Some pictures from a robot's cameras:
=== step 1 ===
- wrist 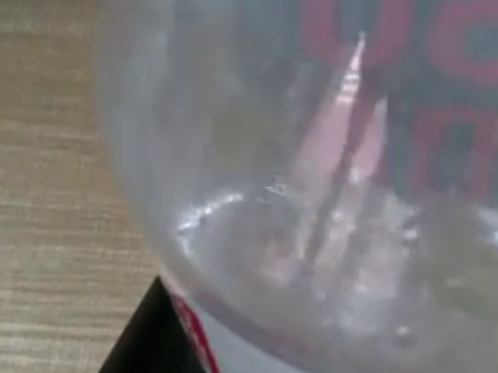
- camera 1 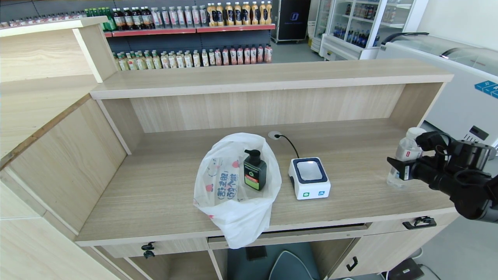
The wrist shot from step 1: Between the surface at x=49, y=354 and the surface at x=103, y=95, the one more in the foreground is the surface at x=49, y=354.
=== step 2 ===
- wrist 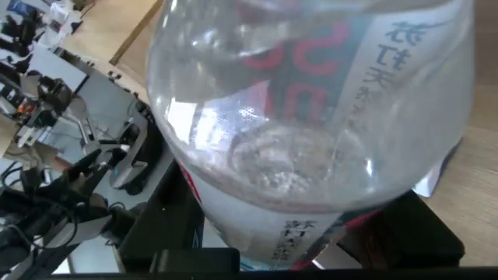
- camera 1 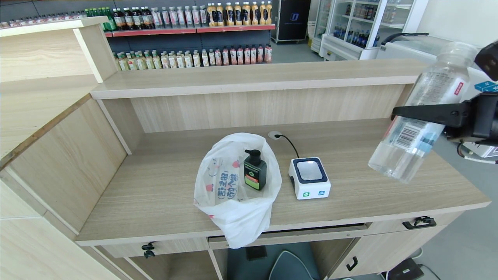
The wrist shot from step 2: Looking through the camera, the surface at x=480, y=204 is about 318 mm away.
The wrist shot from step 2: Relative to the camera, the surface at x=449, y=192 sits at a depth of 341 mm.
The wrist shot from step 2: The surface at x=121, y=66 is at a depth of 687 mm.
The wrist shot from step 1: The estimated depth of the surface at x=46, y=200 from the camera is 213 mm.
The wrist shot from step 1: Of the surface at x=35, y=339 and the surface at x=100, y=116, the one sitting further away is the surface at x=100, y=116.
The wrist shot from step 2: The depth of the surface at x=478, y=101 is 374 mm.
